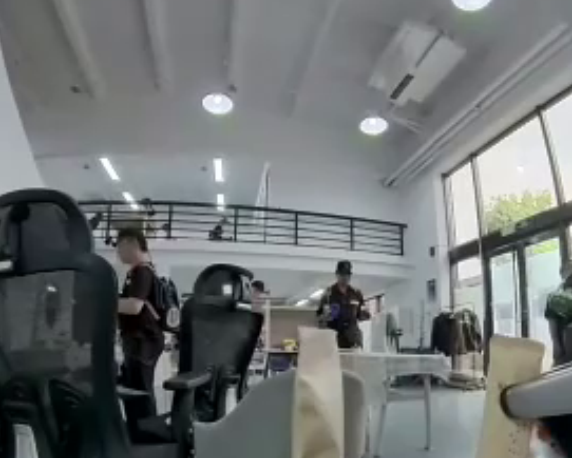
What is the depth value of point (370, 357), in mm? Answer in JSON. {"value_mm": 2027}
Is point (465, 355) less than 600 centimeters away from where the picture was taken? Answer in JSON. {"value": true}
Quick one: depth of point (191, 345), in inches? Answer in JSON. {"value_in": 42.0}
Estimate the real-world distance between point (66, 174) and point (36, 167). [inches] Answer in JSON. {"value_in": 25.8}
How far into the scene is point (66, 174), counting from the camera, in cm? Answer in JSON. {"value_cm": 601.4}
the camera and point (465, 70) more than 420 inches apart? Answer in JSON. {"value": false}
